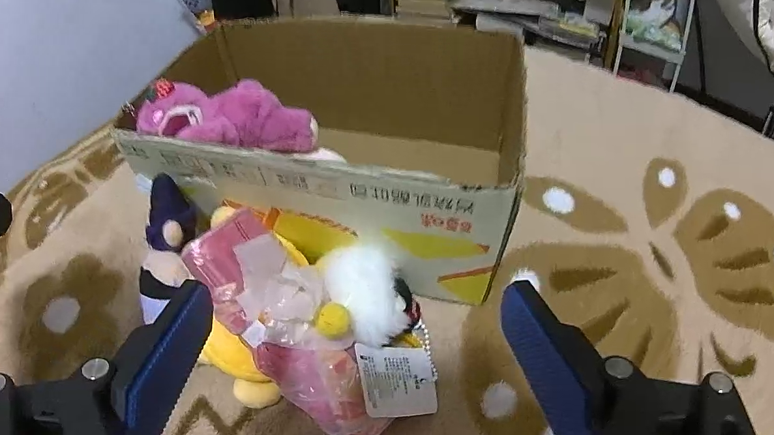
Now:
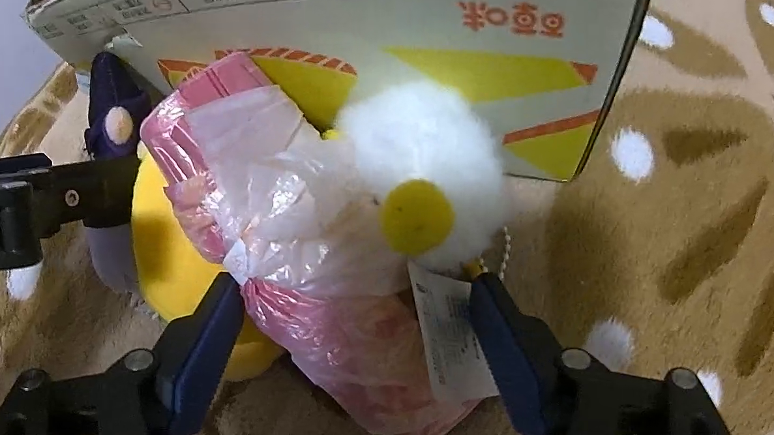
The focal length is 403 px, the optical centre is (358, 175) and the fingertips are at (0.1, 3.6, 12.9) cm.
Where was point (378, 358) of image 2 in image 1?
[336, 385]
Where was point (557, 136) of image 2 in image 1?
[468, 278]
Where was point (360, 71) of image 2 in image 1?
[360, 235]
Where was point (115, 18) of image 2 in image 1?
[205, 168]
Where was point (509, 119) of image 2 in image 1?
[441, 268]
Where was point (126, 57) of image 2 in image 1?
[191, 187]
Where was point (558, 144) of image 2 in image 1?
[469, 283]
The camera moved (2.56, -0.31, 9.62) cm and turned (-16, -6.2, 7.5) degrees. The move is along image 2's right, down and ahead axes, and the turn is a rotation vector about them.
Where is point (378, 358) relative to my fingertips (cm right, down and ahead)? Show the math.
In image 1: (336, 385)
Lens distortion: too large to triangulate
Depth by eye ≈ 10.4 cm
Right of the camera ≈ 0.6 cm
Down from the camera ≈ 5.1 cm
Offset = (right, down, depth) - fingertips = (0.6, 5.1, 10.4) - (0.1, 3.6, 12.9) = (0.5, 1.5, -2.5) cm
Would the fingertips close on that exact spot? maybe
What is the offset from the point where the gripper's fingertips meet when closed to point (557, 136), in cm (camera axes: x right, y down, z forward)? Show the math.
In image 1: (468, 278)
Lens distortion: too large to triangulate
Depth by eye ≈ 11.3 cm
Right of the camera ≈ 6.1 cm
Down from the camera ≈ -1.2 cm
Offset = (right, down, depth) - fingertips = (6.1, -1.2, 11.3) - (0.1, 3.6, 12.9) = (6.0, -4.8, -1.6) cm
Would the fingertips close on that exact spot? no
